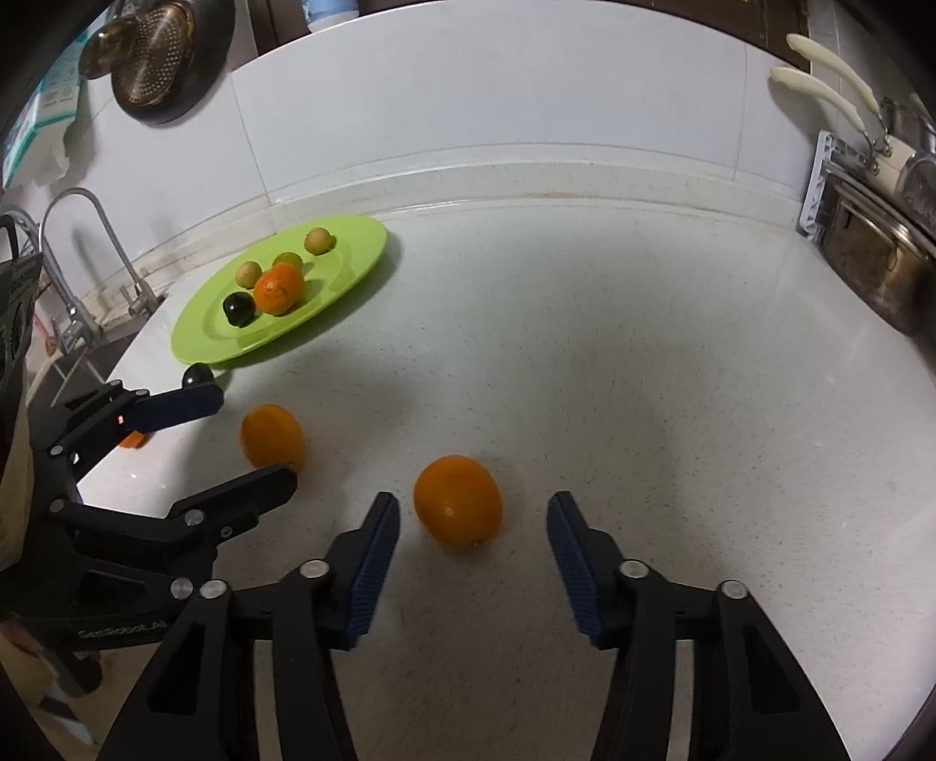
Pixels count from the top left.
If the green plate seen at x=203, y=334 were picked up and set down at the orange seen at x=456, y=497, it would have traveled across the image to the right.
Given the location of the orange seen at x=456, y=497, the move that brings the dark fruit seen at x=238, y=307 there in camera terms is 6.9 in right, 4.1 in down and 4.4 in back.
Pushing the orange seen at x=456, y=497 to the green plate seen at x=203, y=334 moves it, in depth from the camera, farther
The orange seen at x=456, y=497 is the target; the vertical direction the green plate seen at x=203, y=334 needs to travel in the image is down.
